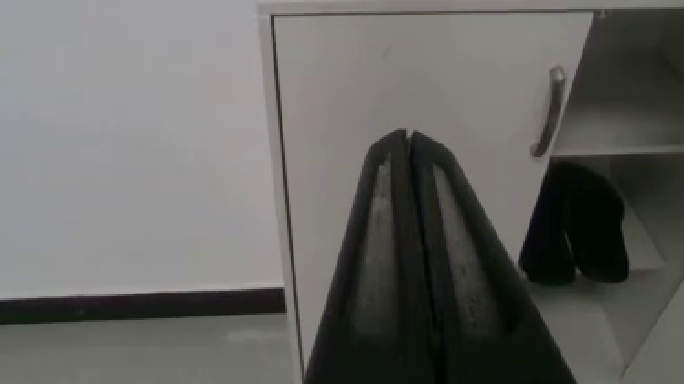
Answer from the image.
> So how far away from us is the spot at <112, 19> in this picture, in m? Just the number.
0.782
> Give the depth of the spot at <99, 46> relative to the camera. Use m. Just the number.
0.809
> From the camera's point of view, which is nearer: the spot at <326, 83> or the spot at <183, 304>?
spot at <326, 83>
> Which is the closer of the two, the spot at <322, 222> or the spot at <181, 53>?
spot at <322, 222>
> Find out if the spot at <562, 86> is farther than 0.69 metres from the camera
nope
